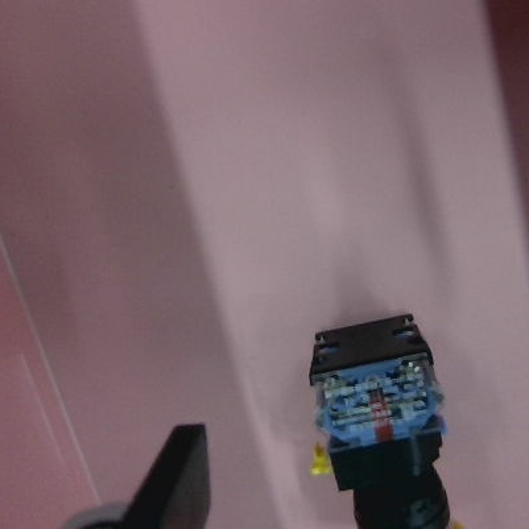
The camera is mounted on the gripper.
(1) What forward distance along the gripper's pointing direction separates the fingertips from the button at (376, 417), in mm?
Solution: 7 mm
